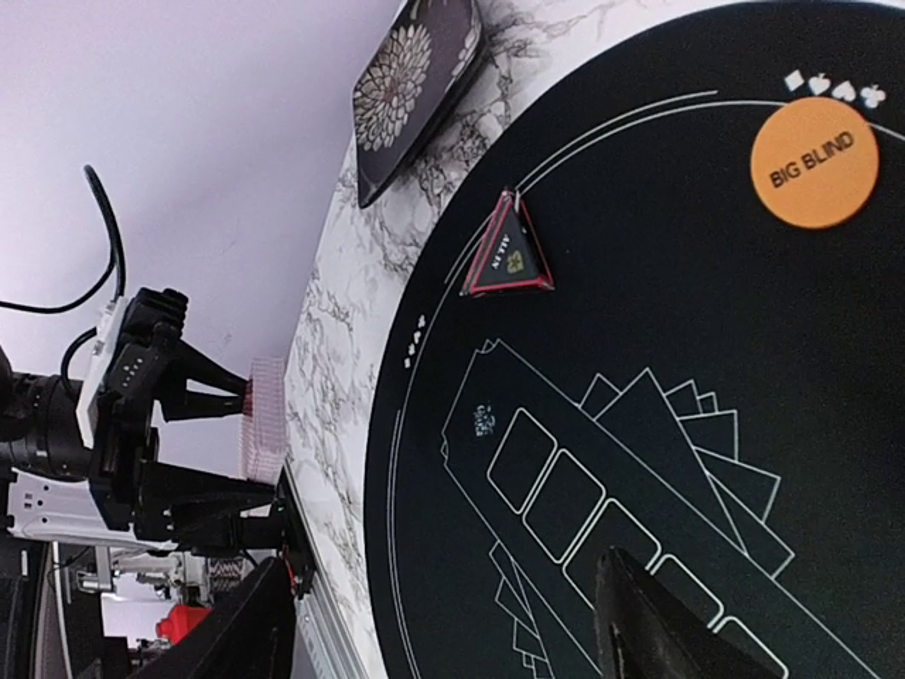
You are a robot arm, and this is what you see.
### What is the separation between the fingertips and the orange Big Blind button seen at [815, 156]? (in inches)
6.7 inches

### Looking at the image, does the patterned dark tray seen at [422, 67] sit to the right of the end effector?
nope

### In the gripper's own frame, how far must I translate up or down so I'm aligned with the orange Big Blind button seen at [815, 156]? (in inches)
up by 3.5 inches

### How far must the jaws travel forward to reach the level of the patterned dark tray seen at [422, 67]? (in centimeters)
39.3 centimeters

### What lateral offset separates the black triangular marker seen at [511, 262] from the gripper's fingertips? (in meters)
right by 0.037 meters

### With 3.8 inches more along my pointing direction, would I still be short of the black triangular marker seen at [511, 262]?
yep

